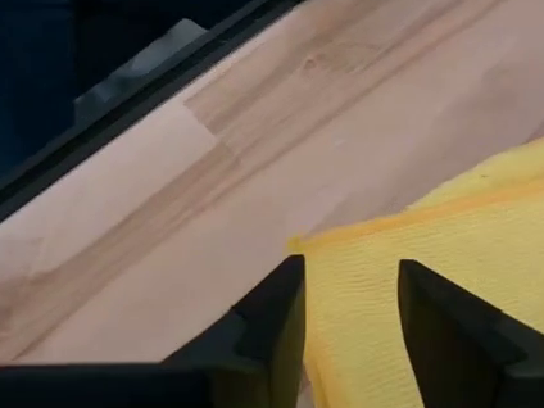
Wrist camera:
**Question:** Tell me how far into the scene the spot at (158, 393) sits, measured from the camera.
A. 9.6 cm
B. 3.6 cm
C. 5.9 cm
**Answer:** B

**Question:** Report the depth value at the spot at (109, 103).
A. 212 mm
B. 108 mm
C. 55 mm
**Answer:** A

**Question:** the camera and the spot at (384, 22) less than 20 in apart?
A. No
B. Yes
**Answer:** B

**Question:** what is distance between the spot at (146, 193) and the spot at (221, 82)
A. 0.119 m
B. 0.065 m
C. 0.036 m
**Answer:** B

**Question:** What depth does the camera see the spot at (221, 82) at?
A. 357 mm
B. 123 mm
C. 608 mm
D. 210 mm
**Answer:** D

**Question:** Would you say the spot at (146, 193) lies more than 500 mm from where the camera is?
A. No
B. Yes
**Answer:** A

